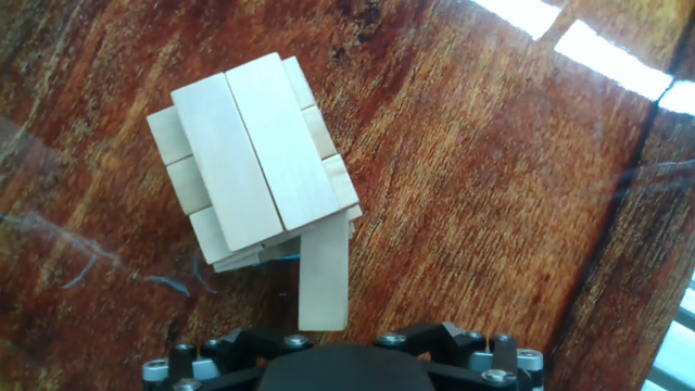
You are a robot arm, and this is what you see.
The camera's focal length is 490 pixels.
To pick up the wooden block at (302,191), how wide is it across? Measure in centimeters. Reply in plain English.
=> The physical width of the wooden block at (302,191) comes out to 2.5 centimetres.
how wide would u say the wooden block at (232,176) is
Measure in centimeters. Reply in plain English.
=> Side to side, the width of the wooden block at (232,176) is about 2.4 centimetres.
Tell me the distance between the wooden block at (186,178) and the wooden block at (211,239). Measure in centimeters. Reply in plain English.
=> The direct distance between the wooden block at (186,178) and the wooden block at (211,239) works out to 3.1 centimetres.
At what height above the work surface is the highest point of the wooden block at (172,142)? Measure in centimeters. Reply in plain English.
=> Measured up from the work surface, the highest point of the wooden block at (172,142) is at 9.2 centimetres.
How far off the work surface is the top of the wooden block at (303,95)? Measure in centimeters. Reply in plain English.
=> The top of the wooden block at (303,95) is 9.2 centimetres above the work surface.
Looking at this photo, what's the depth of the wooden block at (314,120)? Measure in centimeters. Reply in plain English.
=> The wooden block at (314,120) appears at a camera distance of 22.8 centimetres.
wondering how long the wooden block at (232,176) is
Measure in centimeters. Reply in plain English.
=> The physical length of the wooden block at (232,176) comes to roughly 7.6 centimetres.
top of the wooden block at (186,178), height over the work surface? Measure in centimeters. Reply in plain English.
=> Measured up from the work surface, the highest point of the wooden block at (186,178) is at 9.1 centimetres.
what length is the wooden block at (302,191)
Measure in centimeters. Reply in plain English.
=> The length of the wooden block at (302,191) is about 7.6 centimetres.
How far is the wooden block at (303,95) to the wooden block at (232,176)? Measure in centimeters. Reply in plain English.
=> The straight-line distance between the wooden block at (303,95) and the wooden block at (232,176) is 5.1 centimetres.
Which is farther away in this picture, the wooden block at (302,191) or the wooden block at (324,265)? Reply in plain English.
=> Looking at the wooden block at (302,191) and the wooden block at (324,265), the one further back is the wooden block at (324,265).
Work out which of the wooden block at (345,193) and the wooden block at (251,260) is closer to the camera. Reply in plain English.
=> In the comparison between the wooden block at (345,193) and the wooden block at (251,260), the closer to the camera is the wooden block at (345,193).
